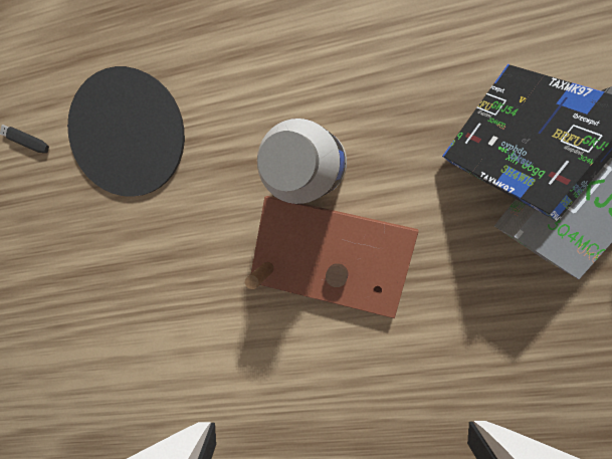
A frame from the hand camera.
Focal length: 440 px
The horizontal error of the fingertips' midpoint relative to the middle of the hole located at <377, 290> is 1.3 centimetres.
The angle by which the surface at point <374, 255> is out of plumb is 90 deg.
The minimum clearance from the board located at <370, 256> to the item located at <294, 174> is 0.6 centimetres.
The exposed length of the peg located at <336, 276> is 0.9 centimetres.
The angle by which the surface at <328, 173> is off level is 61 deg.
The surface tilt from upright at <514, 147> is 45 deg.
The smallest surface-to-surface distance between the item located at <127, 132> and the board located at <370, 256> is 7.2 centimetres.
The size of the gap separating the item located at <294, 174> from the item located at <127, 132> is 7.5 centimetres.
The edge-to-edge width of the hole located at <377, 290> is 0.6 centimetres.
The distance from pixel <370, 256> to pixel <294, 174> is 11.2 centimetres.
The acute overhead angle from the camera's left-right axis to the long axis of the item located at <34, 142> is 22 deg.
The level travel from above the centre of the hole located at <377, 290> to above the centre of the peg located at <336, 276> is 3.1 centimetres.
